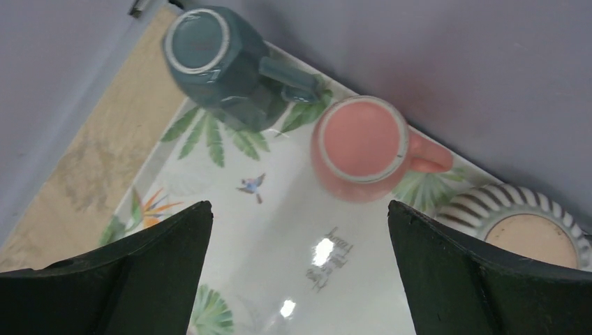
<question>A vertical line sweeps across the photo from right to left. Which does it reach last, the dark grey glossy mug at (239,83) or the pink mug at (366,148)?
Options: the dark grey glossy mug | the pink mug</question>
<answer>the dark grey glossy mug</answer>
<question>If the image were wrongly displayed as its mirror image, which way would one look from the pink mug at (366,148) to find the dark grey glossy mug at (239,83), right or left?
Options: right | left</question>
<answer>right</answer>
